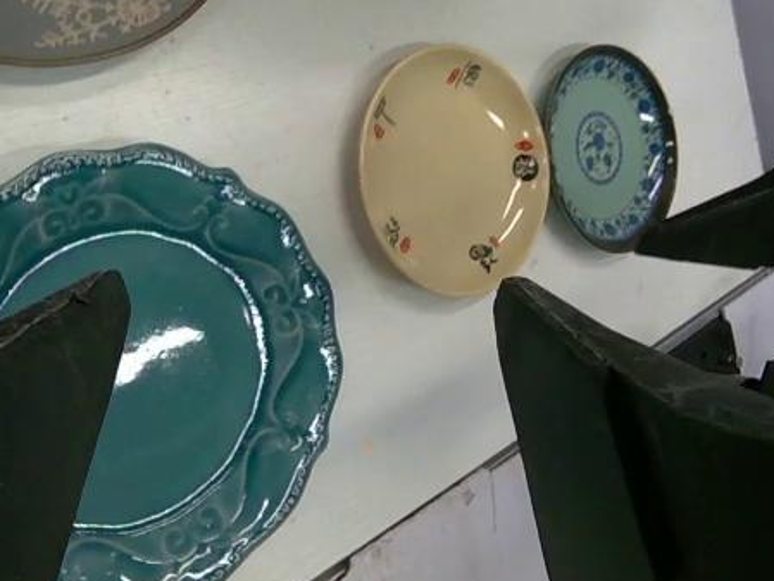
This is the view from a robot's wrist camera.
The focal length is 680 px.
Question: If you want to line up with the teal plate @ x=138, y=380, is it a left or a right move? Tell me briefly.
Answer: Hmm, left.

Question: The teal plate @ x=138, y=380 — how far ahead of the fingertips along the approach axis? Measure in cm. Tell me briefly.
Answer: Approx. 6 centimetres.

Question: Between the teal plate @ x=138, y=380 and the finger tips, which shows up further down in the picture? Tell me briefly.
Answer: In the picture, the teal plate @ x=138, y=380 appears further down.

